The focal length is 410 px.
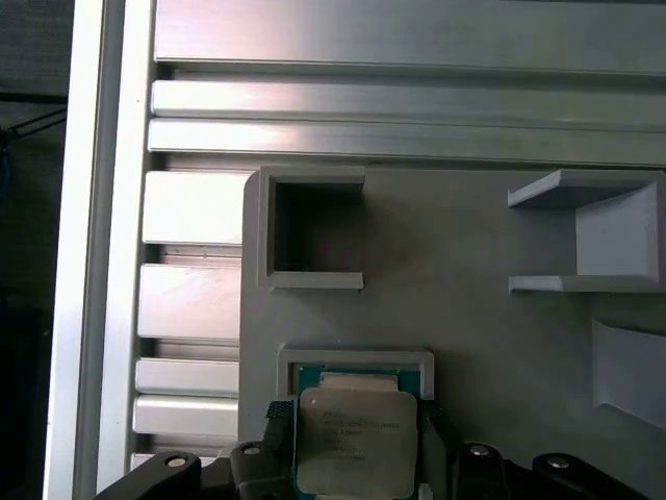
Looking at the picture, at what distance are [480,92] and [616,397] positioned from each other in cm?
13.3

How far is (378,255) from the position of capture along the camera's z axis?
167mm

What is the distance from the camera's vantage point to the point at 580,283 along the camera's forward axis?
0.13 metres

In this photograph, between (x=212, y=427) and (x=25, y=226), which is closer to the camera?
(x=212, y=427)

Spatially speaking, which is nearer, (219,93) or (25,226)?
(219,93)

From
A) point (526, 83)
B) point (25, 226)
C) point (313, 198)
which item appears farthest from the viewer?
point (25, 226)

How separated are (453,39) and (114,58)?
0.490 ft

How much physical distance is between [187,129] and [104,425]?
0.430 feet

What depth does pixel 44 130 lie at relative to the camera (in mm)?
1066

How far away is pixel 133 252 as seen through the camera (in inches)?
6.94

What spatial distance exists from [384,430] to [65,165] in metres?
0.17

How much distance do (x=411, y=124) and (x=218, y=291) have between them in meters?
0.11

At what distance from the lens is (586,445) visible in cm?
16.2

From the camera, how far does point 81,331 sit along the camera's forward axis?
17.5 cm

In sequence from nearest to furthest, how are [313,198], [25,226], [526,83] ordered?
[313,198], [526,83], [25,226]

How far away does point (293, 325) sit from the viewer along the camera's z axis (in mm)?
166

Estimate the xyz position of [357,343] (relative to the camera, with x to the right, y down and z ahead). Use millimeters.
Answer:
(11, 35, 165)

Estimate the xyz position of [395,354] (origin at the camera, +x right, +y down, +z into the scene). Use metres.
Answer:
(0.024, 0.037, 0.154)

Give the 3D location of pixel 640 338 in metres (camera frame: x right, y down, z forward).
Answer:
(0.108, 0.029, 0.142)

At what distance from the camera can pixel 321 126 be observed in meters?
0.18

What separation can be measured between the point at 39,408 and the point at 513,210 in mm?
1245

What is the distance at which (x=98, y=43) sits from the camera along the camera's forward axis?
180 millimetres
